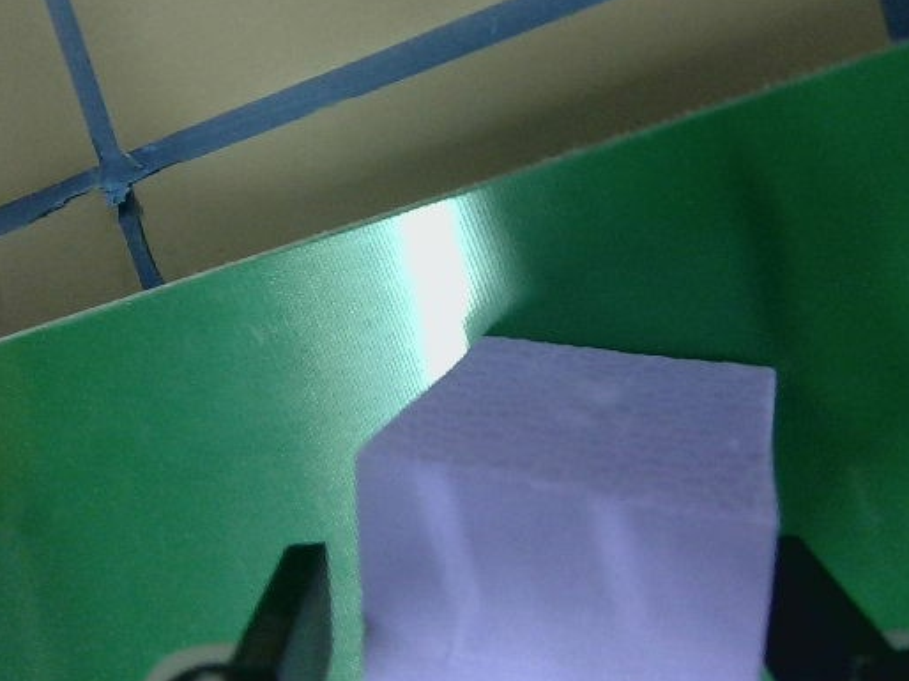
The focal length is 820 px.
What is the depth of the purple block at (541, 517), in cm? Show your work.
Real span: about 6.6 cm
Edge pixels: (358, 517), (779, 517)
Span in pixels = 779 - 358 = 421 px
Depth = focal length * real span / span in pixels = 820 * 6.6 / 421 = 12.9 cm
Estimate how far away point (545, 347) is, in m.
0.170
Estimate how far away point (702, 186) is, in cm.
15.6
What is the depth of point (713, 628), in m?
0.122
